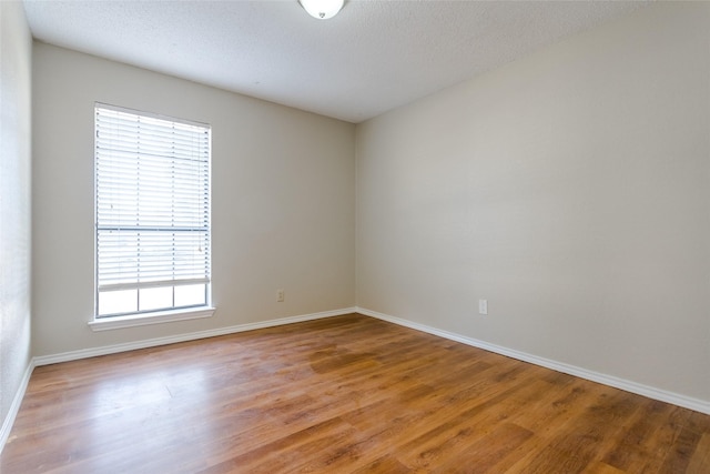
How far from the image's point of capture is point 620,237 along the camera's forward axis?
7.58ft

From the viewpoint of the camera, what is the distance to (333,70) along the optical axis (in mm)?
3086

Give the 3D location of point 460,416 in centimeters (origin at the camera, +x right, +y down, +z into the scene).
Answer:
(60, 101, 193)

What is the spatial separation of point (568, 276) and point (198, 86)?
370 cm

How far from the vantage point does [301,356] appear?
2.88 m

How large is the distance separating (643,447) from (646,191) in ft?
4.93

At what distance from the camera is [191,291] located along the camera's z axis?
343 centimetres

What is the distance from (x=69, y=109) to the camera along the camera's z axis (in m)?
2.75

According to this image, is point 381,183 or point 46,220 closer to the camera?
point 46,220

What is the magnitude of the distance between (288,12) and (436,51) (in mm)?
1194

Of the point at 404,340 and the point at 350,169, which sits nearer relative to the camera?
the point at 404,340

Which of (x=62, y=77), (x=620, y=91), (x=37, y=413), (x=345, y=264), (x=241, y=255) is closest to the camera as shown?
(x=37, y=413)

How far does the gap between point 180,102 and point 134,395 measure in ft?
8.38

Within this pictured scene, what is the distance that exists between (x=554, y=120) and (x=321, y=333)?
285 cm

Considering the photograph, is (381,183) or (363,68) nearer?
(363,68)

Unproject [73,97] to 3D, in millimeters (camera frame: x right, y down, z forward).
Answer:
(-2278, -1132, 2770)

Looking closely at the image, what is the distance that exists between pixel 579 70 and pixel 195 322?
3915 mm

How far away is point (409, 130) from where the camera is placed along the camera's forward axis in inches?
152

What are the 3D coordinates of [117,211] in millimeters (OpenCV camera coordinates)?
(-2070, -222, 2975)

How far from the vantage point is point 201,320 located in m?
3.39

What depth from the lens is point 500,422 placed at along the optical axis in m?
1.87

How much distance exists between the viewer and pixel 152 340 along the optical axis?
10.2ft

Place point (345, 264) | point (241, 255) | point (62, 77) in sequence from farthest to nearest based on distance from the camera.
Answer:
point (345, 264)
point (241, 255)
point (62, 77)
